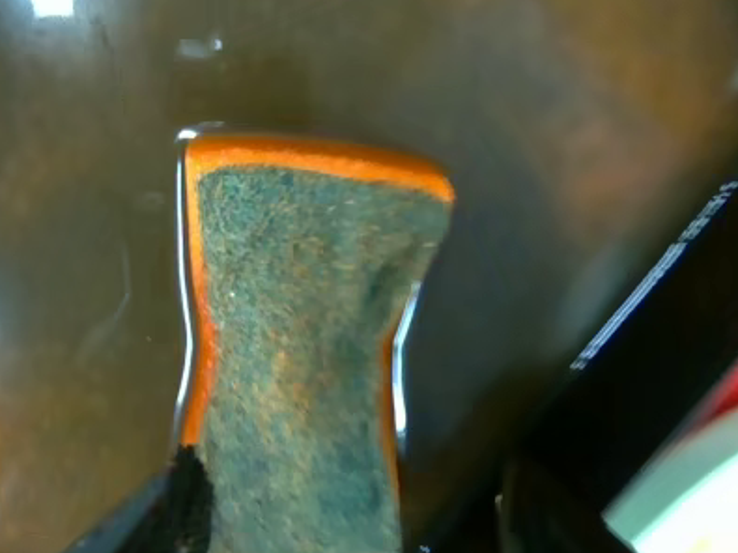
Depth order question: does point (641, 198) come after point (122, 234) going away from the camera? Return a boolean. Answer: True
Please report the distance between the lens and point (611, 538). (in inches) Use a full sentence. Answer: The scene depth at point (611, 538) is 2.7 inches.
How far away does point (686, 326) sit from the point where this was shot, in inches? Use a full sentence. Answer: From the look of it, point (686, 326) is 5.9 inches from the camera.
Please report the distance between the lens and point (98, 215). (in inches) Use a full sentence. Answer: The camera's distance to point (98, 215) comes out to 5.4 inches.
10 inches — is point (64, 226) closer than that to the camera? Return a boolean. Answer: True
